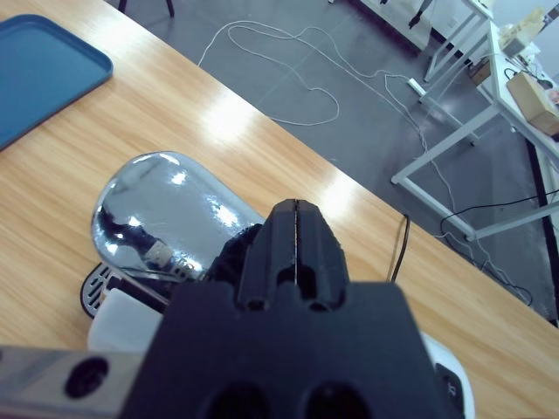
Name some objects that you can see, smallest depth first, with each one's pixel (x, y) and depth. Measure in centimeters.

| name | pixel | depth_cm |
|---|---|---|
| blue tray | [44, 68] | 35.0 |
| cardboard box | [533, 101] | 113.5 |
| white metal desk | [502, 102] | 115.1 |
| white metal desk | [479, 13] | 215.9 |
| cardboard box | [482, 71] | 329.6 |

